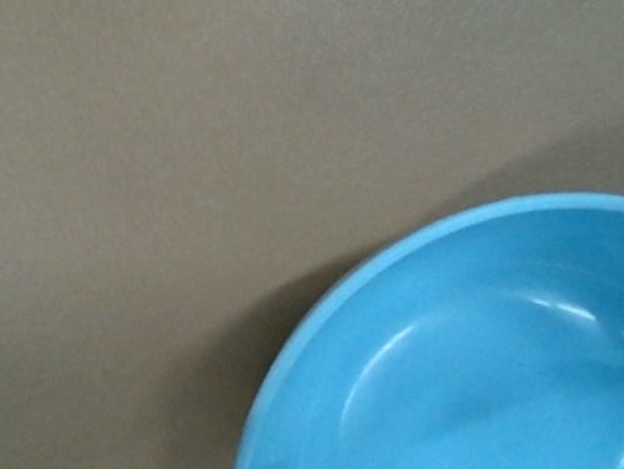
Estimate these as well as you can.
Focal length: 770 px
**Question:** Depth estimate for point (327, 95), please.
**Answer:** approximately 19.5 cm

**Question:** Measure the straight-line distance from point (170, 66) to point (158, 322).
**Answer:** approximately 6.6 cm

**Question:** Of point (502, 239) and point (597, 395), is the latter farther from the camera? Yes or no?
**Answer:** yes

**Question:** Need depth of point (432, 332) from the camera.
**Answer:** approximately 19.5 cm

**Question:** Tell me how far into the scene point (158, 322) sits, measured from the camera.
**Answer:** approximately 19.7 cm

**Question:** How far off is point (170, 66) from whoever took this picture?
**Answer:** approximately 18.9 cm

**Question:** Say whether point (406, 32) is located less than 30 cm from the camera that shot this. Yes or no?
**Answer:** yes

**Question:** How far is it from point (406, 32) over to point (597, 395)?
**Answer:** approximately 10.6 cm

